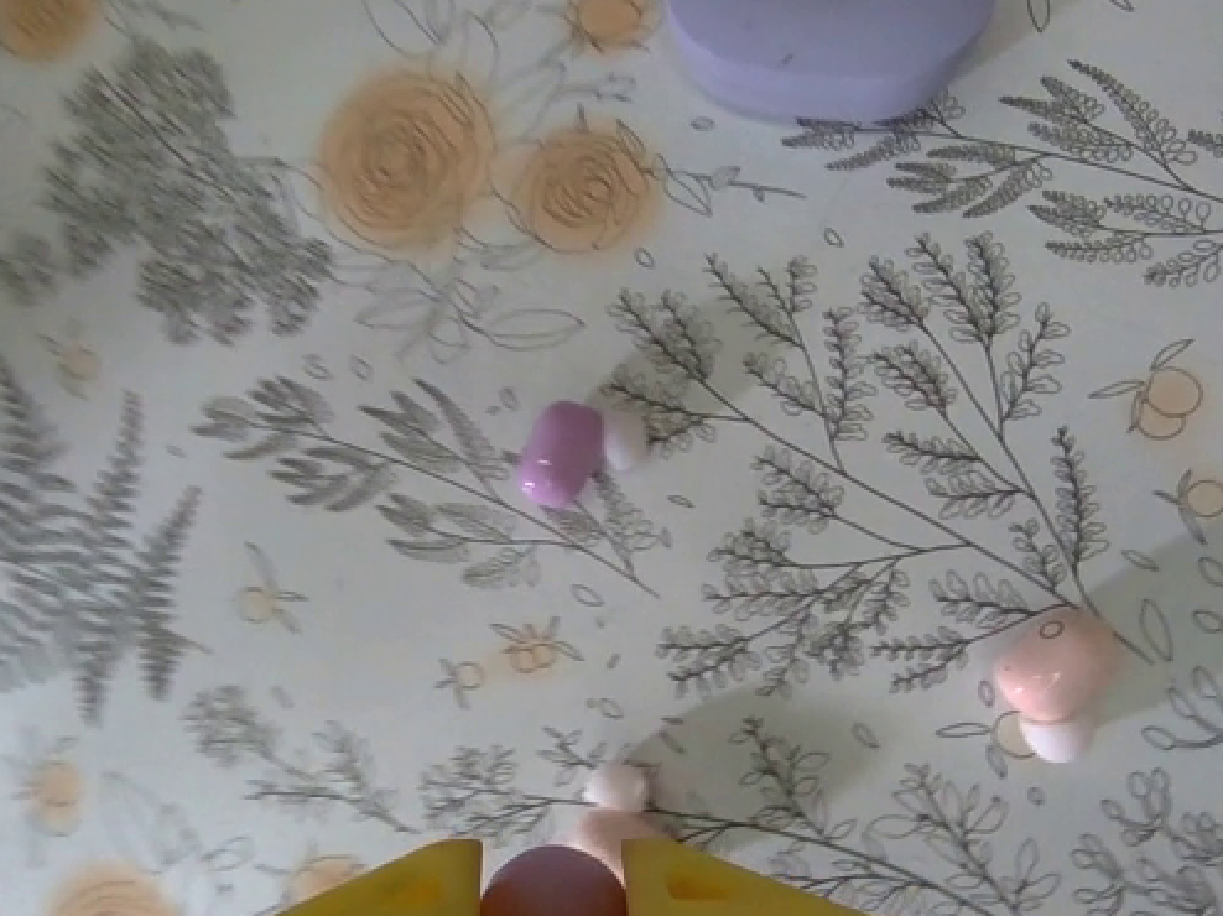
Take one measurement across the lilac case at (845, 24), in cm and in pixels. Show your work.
True size ≈ 5.4 cm
Edge pixels: (672, 24), (986, 24)
Apparent size = 986 - 672 = 314 px
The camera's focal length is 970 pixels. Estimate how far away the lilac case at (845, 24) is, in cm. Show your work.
Distance = focal length × true size / apparent size = 970 × 5.4 / 314 = 16.7 cm
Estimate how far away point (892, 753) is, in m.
0.187
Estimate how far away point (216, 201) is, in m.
0.224
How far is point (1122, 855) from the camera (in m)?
0.177
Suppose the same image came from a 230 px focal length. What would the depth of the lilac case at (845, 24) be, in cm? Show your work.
Distance = focal length × true size / apparent size = 230 × 5.4 / 314 = 4.0 cm
